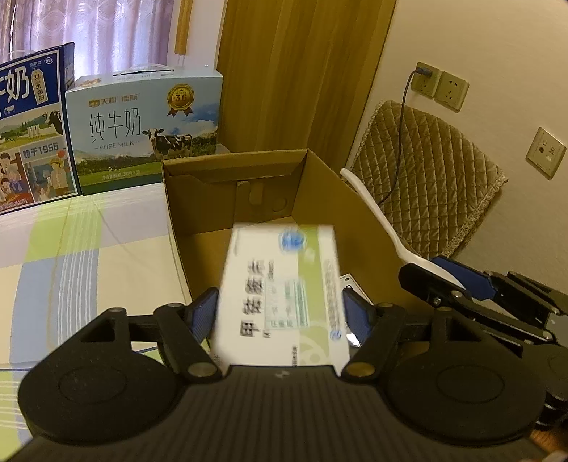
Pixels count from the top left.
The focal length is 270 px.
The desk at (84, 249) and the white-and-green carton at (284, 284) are 0.337 metres apart.
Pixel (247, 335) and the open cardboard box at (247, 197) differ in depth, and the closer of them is pixel (247, 335).
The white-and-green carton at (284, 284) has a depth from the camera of 0.141 metres.
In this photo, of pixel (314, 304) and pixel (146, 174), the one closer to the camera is pixel (314, 304).
